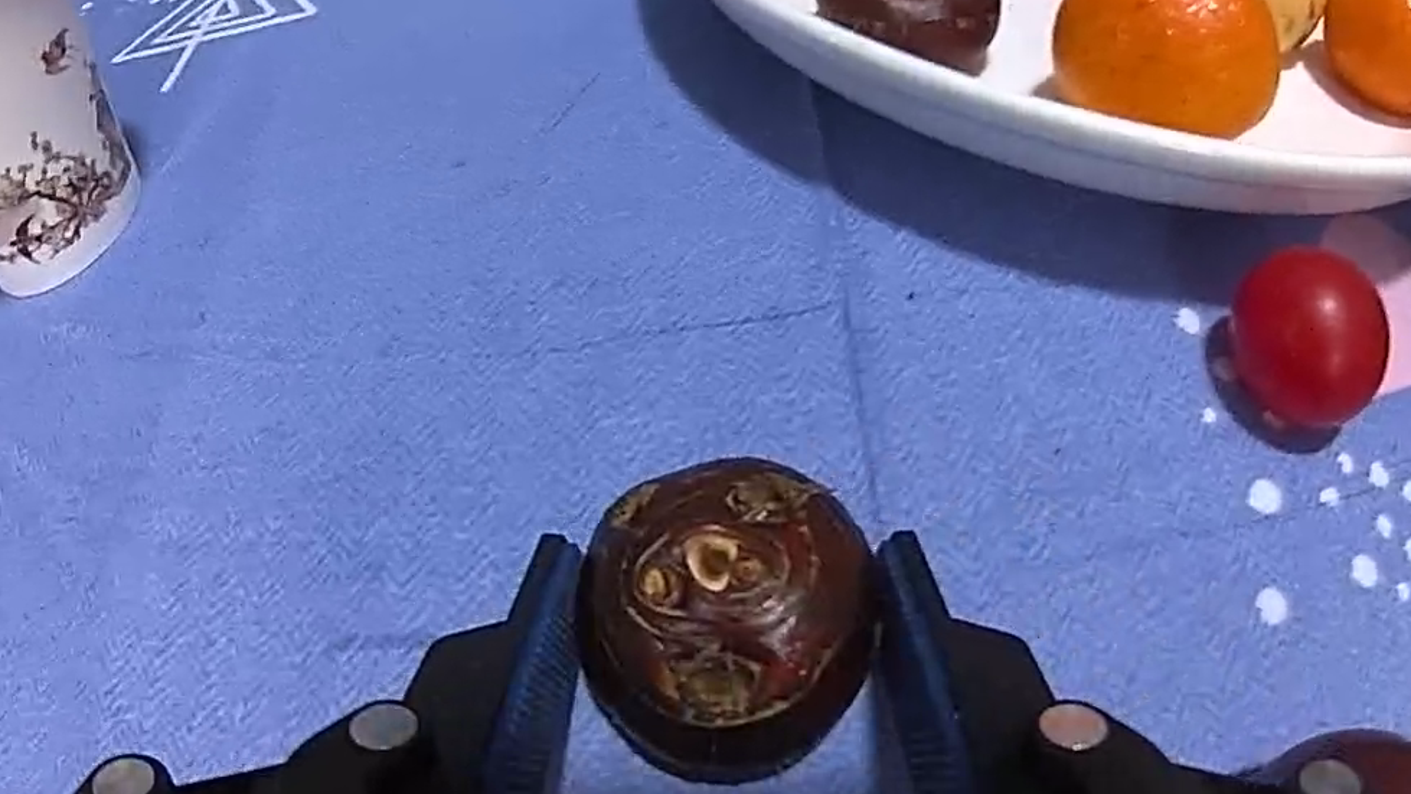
A box must be placed so both the paper cup and the dark brown fruit near x=725, y=644 are to its right in the image. Which one should it sit just beside, the paper cup or the dark brown fruit near x=725, y=644?
[1] the dark brown fruit
[2] the paper cup
=> 2
If you reflected this image in a mirror held along its bottom edge, would the reflection show the paper cup to the right or left of the dark brown fruit near x=725, y=644?
[1] left
[2] right
=> 1
A puck slides from the blue patterned cloth near x=486, y=235 horizontally toward the left border of the image. Will it go over the image's central vertical line?
[1] yes
[2] no
=> 2
If the camera may only move in a straight line, which of the paper cup or the dark brown fruit near x=725, y=644 is the longer trip to bump?
[1] the dark brown fruit
[2] the paper cup
=> 2
